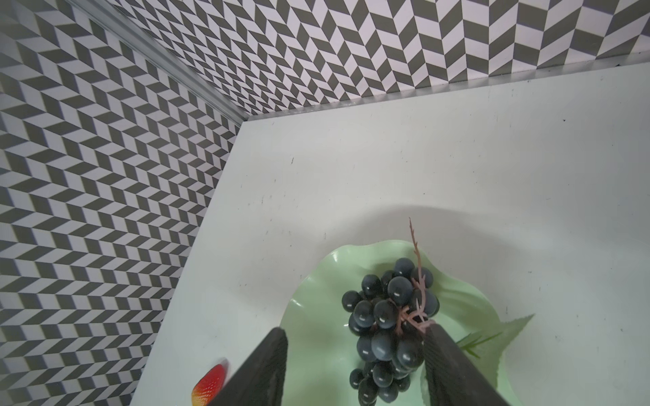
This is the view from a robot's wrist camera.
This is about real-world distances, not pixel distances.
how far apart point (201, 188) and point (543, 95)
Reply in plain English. Best guess: 66.9 centimetres.
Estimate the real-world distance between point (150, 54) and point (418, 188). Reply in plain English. It's about 57.7 centimetres.
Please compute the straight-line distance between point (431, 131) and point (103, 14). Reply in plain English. I'd say 59.7 centimetres.
